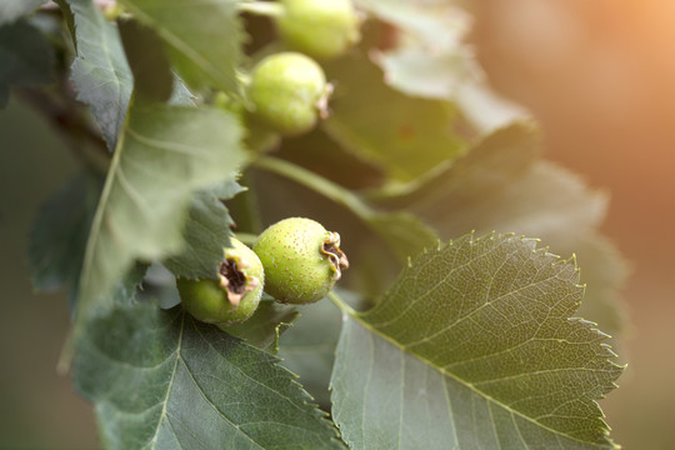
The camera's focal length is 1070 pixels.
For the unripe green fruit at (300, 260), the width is 0.013 m.
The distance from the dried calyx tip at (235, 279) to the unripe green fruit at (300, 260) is 0.011 m.
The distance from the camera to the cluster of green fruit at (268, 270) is 0.157 m.
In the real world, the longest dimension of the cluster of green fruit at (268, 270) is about 0.024 m.
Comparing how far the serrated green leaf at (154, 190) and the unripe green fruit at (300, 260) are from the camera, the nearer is the serrated green leaf.
